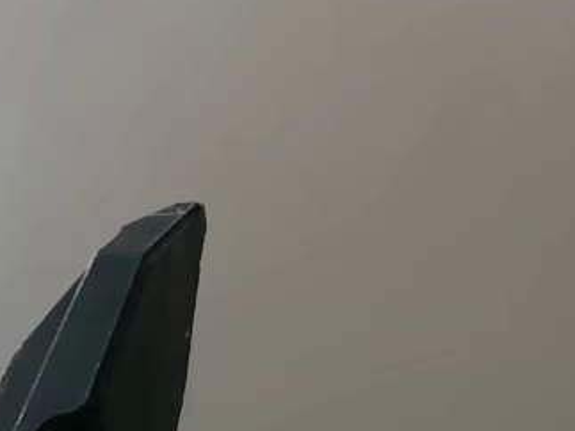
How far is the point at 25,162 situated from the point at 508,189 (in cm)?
18.9

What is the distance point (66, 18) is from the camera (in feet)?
1.261

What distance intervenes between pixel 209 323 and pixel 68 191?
9.1 cm

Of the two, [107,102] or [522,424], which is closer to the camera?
[522,424]

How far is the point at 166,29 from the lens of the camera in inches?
14.12

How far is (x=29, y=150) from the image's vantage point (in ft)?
0.974

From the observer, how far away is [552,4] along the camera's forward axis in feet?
1.055

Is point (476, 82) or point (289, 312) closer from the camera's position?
point (289, 312)

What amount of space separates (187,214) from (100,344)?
0.033 meters

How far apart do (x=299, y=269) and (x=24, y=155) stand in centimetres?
13.6

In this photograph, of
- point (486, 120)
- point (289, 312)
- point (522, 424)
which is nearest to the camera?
point (522, 424)

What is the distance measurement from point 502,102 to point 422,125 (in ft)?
0.114

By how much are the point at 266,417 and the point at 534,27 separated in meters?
0.219

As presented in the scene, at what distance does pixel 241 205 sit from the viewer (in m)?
0.252

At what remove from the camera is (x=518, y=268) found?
0.210 meters

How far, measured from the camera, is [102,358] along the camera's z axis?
0.083 meters

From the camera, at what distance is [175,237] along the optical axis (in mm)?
107

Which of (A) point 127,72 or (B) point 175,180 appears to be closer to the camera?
(B) point 175,180

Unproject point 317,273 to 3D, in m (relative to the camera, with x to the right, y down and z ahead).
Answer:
(0.010, 0.018, 0.223)

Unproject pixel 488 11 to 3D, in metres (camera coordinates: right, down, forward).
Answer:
(0.097, -0.098, 0.326)

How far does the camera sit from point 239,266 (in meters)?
0.232

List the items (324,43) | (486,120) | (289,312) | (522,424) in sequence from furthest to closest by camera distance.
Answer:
(324,43) → (486,120) → (289,312) → (522,424)

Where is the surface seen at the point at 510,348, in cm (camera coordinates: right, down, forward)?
(6.2, 3.7, 19.1)
